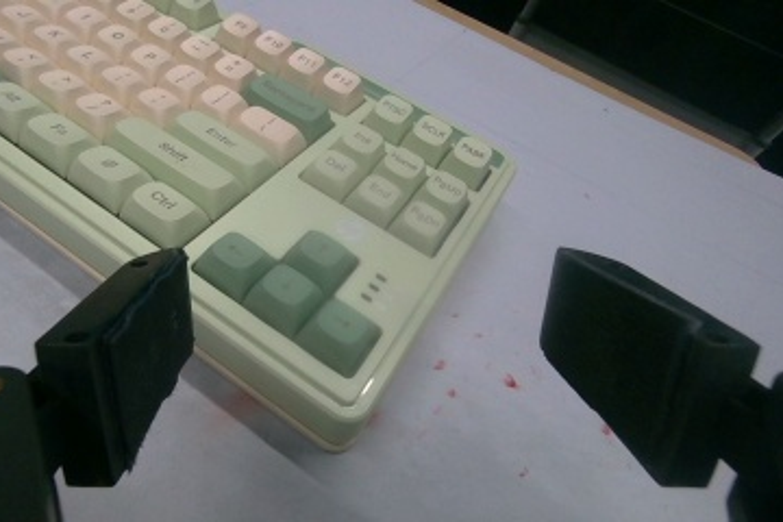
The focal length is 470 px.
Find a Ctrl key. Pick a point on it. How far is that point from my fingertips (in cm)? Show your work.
Where the fingertips would meet: at (367, 288), depth ~ 11.2 cm
Ctrl key: at (162, 214), depth ~ 14.3 cm
Ahead = object depth - fingertip depth = 14.3 - 11.2 = 3.1 cm
Right of the fingertips ~ -6.0 cm
Down from the fingertips ~ -2.1 cm
Straight-line distance = sqrt(ahead**2 + right**2 + down**2) = sqrt(3.1**2 + (-6.0)**2 + (-2.1)**2) = 7.1 cm
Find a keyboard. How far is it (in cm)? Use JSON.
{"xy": [159, 127], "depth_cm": 17.4}
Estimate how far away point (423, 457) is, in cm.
14.5
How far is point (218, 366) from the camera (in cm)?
13.9
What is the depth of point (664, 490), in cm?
16.1
